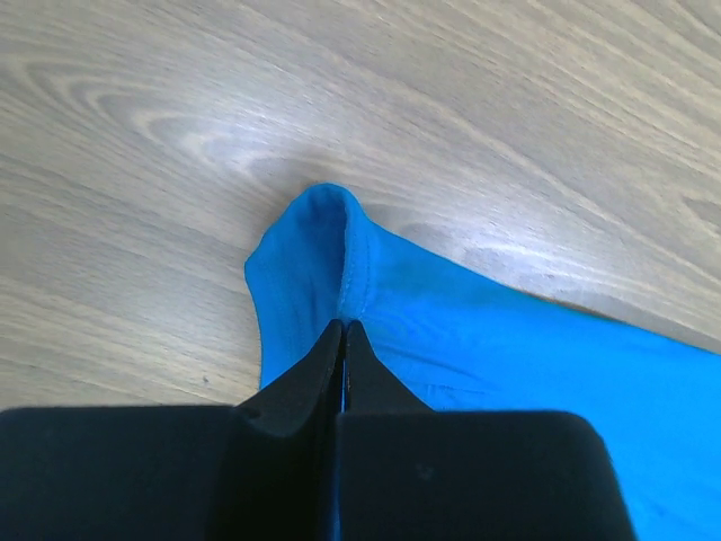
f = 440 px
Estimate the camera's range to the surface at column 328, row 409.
~3.0 in
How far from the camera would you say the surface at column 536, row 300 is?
~9.2 in
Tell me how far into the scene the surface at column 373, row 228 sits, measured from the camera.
~8.3 in
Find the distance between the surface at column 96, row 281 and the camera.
~7.8 in
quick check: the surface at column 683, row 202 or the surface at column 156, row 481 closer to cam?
The surface at column 156, row 481
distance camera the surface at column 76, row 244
~7.7 in
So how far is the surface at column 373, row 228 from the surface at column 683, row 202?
~6.8 in
